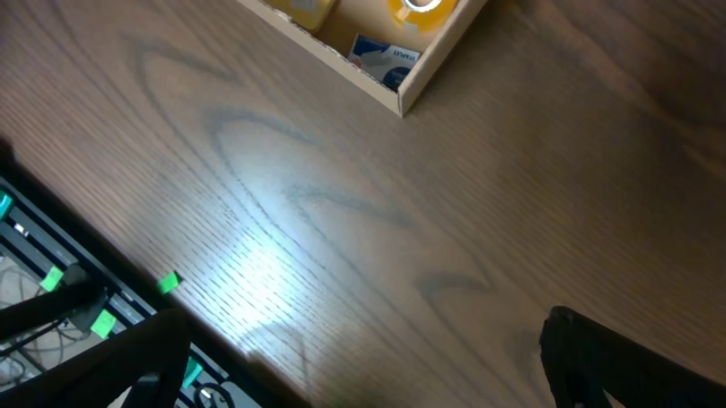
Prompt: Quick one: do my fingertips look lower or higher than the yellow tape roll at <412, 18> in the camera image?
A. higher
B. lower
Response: B.

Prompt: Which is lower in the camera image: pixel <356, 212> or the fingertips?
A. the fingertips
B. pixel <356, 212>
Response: A.

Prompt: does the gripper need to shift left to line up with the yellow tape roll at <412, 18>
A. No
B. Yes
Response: A.

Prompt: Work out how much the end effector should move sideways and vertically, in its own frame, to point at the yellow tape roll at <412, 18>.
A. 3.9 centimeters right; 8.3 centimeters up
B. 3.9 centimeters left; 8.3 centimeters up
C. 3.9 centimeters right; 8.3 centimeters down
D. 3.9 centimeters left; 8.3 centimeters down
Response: A.

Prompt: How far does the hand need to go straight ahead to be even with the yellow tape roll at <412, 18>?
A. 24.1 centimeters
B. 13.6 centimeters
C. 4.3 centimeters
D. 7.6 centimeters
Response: A.

